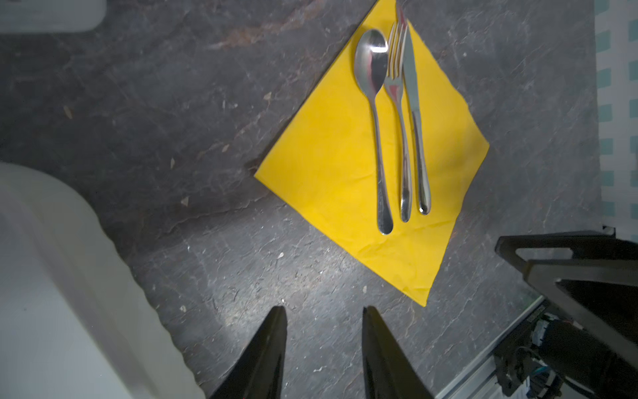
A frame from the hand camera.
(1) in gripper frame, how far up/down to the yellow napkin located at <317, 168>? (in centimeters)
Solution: You'd move 2.3 centimeters up.
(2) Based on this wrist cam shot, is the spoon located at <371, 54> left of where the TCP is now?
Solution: no
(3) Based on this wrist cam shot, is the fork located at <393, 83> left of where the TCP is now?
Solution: no
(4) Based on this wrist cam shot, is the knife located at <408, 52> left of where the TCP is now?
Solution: no
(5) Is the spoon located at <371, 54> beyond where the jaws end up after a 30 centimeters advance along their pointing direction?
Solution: no
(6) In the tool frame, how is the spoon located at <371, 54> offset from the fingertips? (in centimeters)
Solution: The gripper should go 4.2 centimeters right, 10.0 centimeters up and 14.8 centimeters forward.
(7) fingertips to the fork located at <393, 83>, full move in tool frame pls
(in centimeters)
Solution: Measured from the fingertips in the tool frame, the fork located at <393, 83> lies 6.8 centimeters right, 7.9 centimeters up and 16.5 centimeters forward.
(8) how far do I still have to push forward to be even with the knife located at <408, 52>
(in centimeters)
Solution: Approximately 18.4 centimeters.
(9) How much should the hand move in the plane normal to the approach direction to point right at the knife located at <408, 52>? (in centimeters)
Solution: To line the gripper up with the knife located at <408, 52> in its own frame, it should move 8.5 centimeters right and 10.5 centimeters up.
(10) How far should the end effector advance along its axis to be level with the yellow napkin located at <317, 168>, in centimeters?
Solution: 10.9 centimeters ahead.
